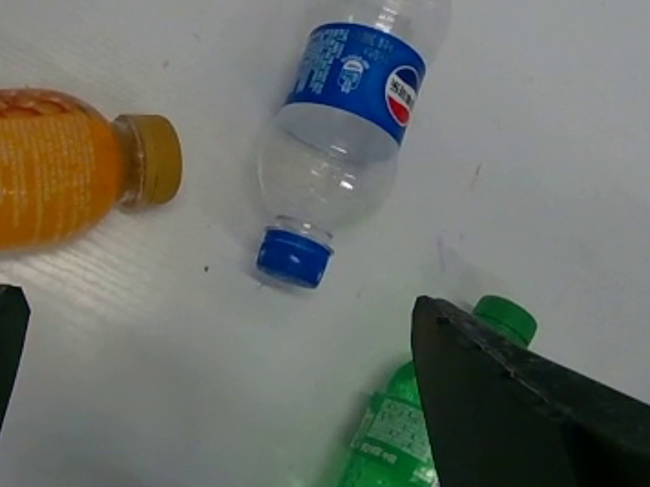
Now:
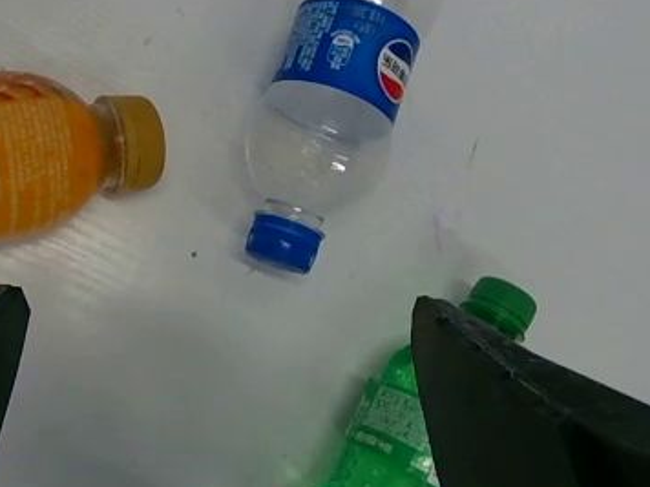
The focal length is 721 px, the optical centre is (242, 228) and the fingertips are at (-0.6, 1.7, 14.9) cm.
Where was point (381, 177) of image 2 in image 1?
[387, 196]
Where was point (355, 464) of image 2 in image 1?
[359, 475]
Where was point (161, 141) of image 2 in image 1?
[178, 158]
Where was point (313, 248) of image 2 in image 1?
[321, 264]
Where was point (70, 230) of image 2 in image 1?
[87, 242]
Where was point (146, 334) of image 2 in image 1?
[158, 345]
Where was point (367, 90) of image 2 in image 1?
[376, 113]
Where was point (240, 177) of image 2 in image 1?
[251, 195]
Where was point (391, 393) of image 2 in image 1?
[396, 405]
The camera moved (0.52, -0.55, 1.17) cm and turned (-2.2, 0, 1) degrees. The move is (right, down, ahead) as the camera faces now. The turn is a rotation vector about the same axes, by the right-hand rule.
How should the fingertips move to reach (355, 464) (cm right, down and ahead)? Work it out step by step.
Same point in image 1: (359, 475)
Lens distortion: small
Corrected for the turn = (359, 475) rotated by (2.2, 0, -1) degrees = (362, 442)
Disparity in y = 442 - 464 = -22 px
Pixels from centre = 442 - 228 = 214 px
Depth = (focal length * move down - pixels from centre * move ahead) / disparity = (721 * (-0.55) - 214 * 1.17) / (-22) = (-396.55 - 250.38) / (-22) = -646.93 / (-22) = 29.4 cm
Right of the camera = (x - centre x) * depth / focal length = (355 - 242) * 29.4 / 721 = 4.6 cm
Down from the camera = (y - centre y) * depth / focal length = (464 - 228) * 29.4 / 721 = 9.6 cm
Offset = (right, down, depth) - fingertips = (4.6, 9.6, 29.4) - (-0.6, 1.7, 14.9) = (5.2, 7.9, 14.5) cm
Between the fingers? no
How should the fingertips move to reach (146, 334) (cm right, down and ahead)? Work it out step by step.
Same point in image 1: (158, 345)
Lens distortion: small
Corrected for the turn = (158, 345) rotated by (2.2, 0, -1) degrees = (160, 318)
Disparity in y = 318 - 334 = -16 px
Pixels from centre = 318 - 228 = 90 px
Depth = (focal length * move down - pixels from centre * move ahead) / disparity = (721 * (-0.55) - 90 * 1.17) / (-16) = (-396.55 - 105.3) / (-16) = -501.85 / (-16) = 31.4 cm
Right of the camera = (x - centre x) * depth / focal length = (146 - 242) * 31.4 / 721 = -4.2 cm
Down from the camera = (y - centre y) * depth / focal length = (334 - 228) * 31.4 / 721 = 4.6 cm
Offset = (right, down, depth) - fingertips = (-4.2, 4.6, 31.4) - (-0.6, 1.7, 14.9) = (-3.6, 2.9, 16.5) cm
Between the fingers? no
